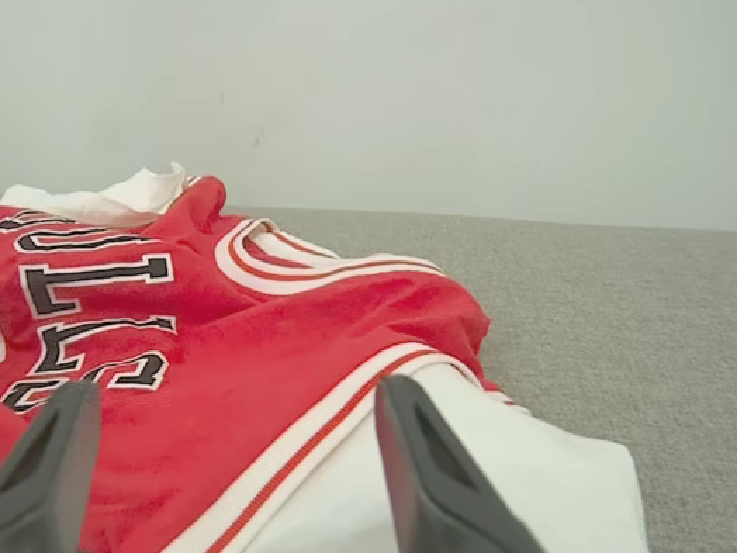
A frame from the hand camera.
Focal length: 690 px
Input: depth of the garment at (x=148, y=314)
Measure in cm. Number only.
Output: 28.7
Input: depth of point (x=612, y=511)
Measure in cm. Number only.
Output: 20.8
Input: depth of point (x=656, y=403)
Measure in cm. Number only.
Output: 28.7
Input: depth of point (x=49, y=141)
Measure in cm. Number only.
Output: 65.7
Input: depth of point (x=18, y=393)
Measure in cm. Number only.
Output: 25.1
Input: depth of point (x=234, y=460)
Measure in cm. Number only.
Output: 20.9
